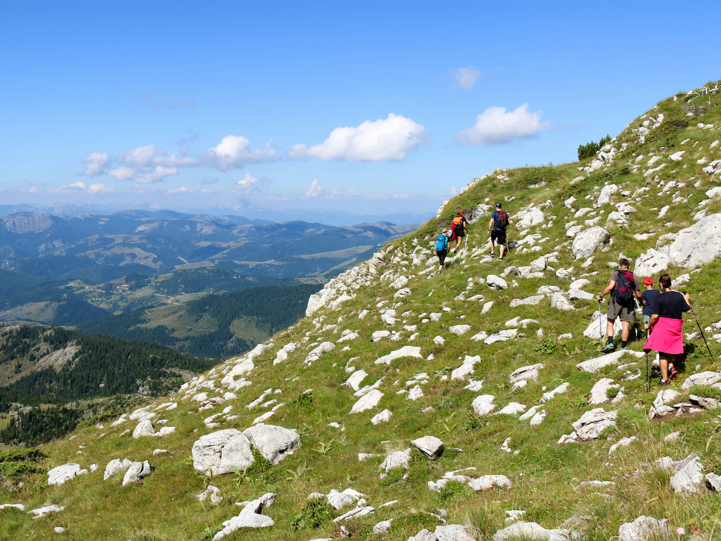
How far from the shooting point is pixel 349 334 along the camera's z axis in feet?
74.0

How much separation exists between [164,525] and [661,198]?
2881 centimetres

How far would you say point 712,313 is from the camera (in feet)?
37.2

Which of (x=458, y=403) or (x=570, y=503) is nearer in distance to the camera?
(x=570, y=503)

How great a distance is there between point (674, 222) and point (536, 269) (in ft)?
23.2

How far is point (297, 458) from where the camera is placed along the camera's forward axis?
12.6 meters

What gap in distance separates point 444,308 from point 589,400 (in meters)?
11.1

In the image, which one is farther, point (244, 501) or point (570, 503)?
point (244, 501)

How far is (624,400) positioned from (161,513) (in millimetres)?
13443

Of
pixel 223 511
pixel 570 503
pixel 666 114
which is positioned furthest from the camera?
pixel 666 114

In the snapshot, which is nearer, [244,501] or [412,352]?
[244,501]

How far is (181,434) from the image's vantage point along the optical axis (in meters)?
17.0

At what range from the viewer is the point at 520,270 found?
21.5 m

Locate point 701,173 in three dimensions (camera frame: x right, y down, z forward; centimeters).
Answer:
(2012, -573, 2131)

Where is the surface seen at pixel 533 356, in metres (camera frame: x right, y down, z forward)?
(6.38, 3.17, 13.31)

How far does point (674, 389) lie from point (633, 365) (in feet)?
7.28

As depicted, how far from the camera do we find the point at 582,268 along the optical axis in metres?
19.1

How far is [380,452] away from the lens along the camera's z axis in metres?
11.2

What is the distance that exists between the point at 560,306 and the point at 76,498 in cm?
2049

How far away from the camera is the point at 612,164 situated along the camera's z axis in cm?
3048

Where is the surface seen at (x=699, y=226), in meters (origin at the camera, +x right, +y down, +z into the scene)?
(14.86, -1.91, 15.80)

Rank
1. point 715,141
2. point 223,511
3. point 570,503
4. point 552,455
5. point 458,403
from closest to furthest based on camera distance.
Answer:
point 570,503 → point 552,455 → point 223,511 → point 458,403 → point 715,141

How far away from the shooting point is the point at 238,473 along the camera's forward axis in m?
12.0
